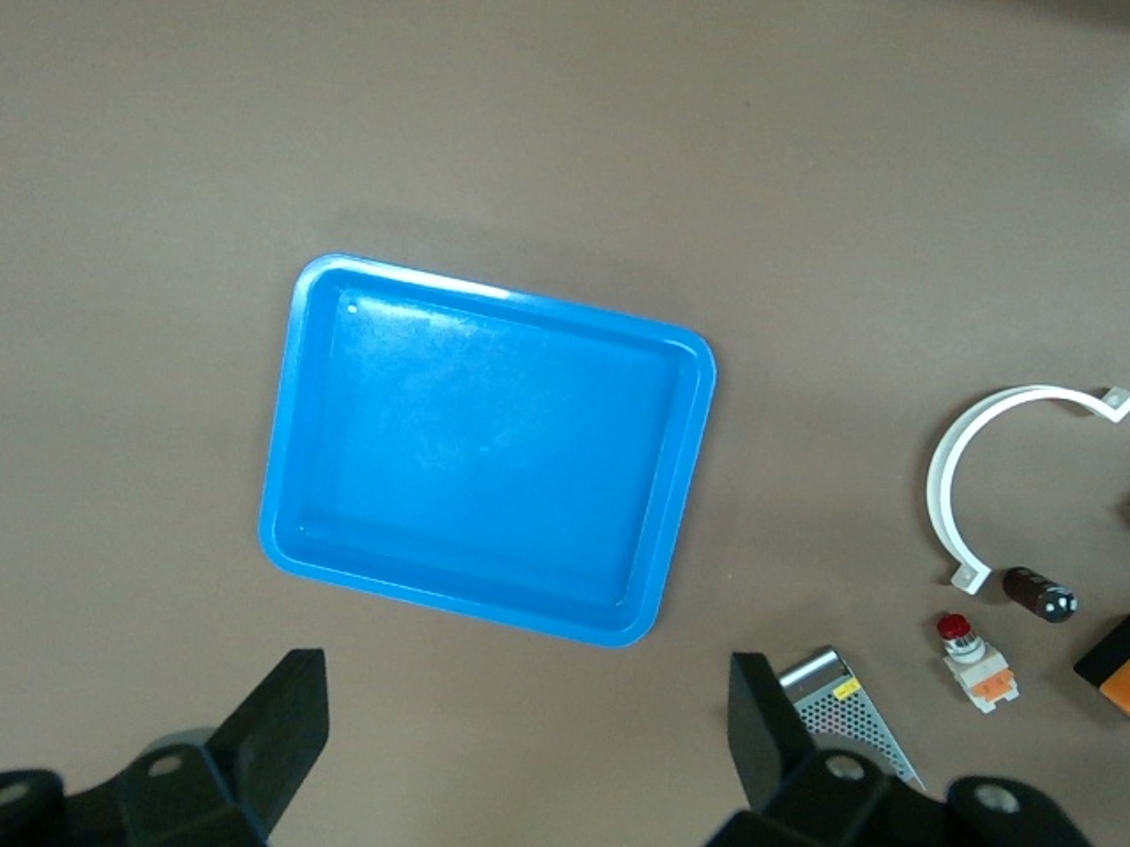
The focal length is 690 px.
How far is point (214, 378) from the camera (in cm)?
56.9
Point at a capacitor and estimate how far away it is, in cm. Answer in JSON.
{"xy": [1046, 599], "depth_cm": 51.4}
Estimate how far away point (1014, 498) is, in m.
0.557
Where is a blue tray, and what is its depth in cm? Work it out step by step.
Pixel: (484, 445)
Endpoints: (278, 405), (686, 496)
Apparent size = sqrt((686 - 278)**2 + (496 - 405)**2) = 418 px
True size ~ 33.3 cm
Distance = focal length * true size / apparent size = 690 * 33.3 / 418 = 55.0 cm
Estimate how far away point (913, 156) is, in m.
0.522
